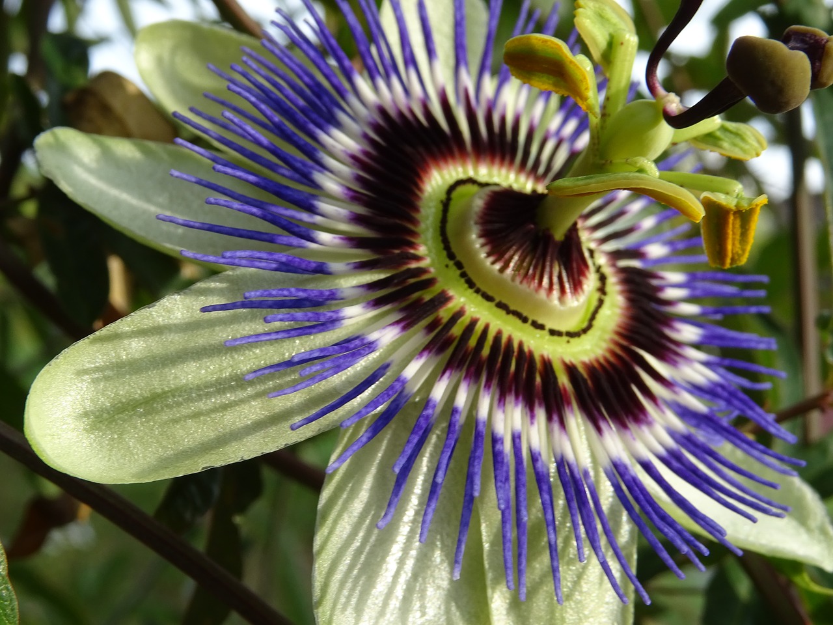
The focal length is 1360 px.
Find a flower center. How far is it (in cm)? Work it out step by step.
Location: (517, 258)
Edge pixels: (437, 198), (592, 318)
Size in the image = sqrt((592 - 437)^2 + (318 - 198)^2) = 196 px
Physical size: about 1.8 cm
Depth = focal length * physical size / size in the image = 1360 * 1.8 / 196 = 12.5 cm
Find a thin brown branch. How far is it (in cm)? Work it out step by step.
Location: (804, 271)
Edge pixels: (796, 109), (814, 438)
Size in the image = sqrt((814 - 796)^2 + (438 - 109)^2) = 329 px
Physical size: about 3.7 cm
Depth = focal length * physical size / size in the image = 1360 * 3.7 / 329 = 15.3 cm
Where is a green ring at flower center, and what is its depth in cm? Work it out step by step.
Location: (505, 286)
Edge pixels: (422, 202), (604, 342)
Size in the image = sqrt((604 - 422)^2 + (342 - 202)^2) = 230 px
Physical size: about 2.2 cm
Depth = focal length * physical size / size in the image = 1360 * 2.2 / 230 = 13.0 cm
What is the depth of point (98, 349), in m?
0.103
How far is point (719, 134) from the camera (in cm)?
12.3
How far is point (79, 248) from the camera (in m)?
0.128
